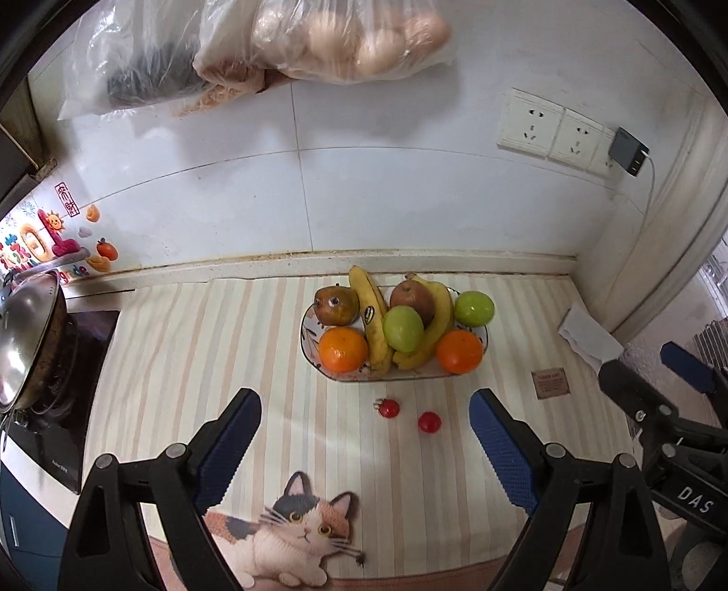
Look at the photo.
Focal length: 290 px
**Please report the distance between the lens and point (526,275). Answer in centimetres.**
Around 52.3cm.

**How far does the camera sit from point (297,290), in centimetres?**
48.5cm.

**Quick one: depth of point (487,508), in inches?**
About 10.7in.

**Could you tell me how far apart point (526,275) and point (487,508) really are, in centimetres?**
It's about 44.2cm.

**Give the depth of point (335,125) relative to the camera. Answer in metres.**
Point (335,125) sits about 0.308m away.

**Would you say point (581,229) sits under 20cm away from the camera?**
no

